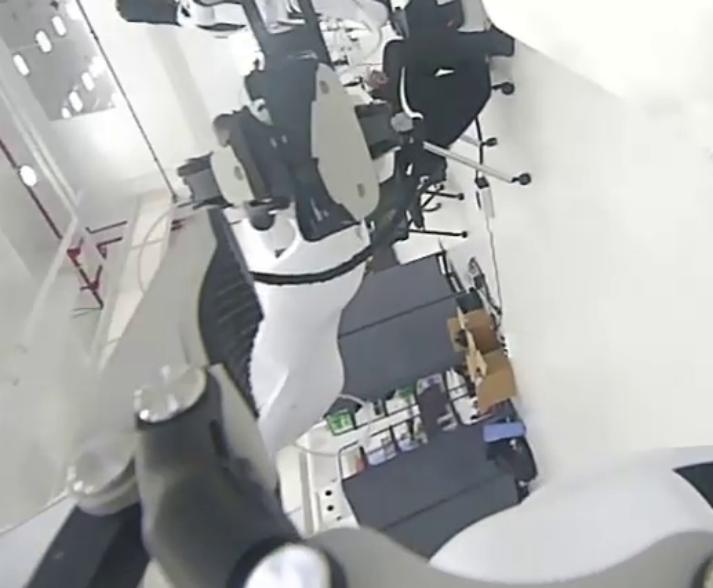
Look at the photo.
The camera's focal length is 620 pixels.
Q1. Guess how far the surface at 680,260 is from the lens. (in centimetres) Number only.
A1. 169

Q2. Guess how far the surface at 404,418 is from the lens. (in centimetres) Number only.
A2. 510

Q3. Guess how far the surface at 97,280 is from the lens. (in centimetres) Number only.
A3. 748

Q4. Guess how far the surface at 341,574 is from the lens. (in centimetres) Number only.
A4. 7

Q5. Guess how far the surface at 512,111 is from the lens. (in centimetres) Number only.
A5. 273

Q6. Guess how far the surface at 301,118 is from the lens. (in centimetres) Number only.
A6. 22

